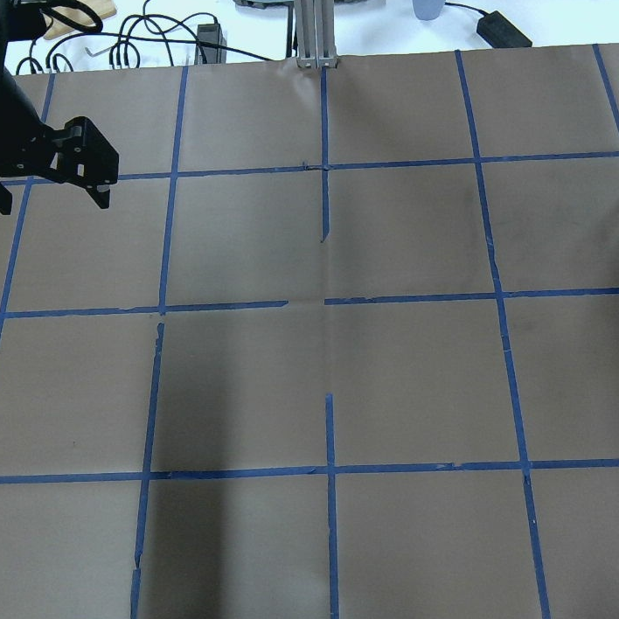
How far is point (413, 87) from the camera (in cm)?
104.3
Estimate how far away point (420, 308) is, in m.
0.87
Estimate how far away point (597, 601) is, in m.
0.71
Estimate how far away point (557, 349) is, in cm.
83.5
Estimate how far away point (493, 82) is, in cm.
103.5
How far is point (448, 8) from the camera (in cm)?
121.5
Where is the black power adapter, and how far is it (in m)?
(494, 28), 1.166 m
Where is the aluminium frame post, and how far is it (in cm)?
(316, 21), 97.6 cm
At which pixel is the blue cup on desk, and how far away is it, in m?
(427, 9), 1.191 m
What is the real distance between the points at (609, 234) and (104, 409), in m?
0.77
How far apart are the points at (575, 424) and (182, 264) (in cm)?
59.7
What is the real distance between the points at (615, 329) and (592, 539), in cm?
28.3
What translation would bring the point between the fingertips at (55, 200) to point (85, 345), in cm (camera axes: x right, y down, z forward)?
-8.9, 15.1, 31.1
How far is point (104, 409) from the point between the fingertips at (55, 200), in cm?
36.3
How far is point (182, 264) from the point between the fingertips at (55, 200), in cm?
36.4
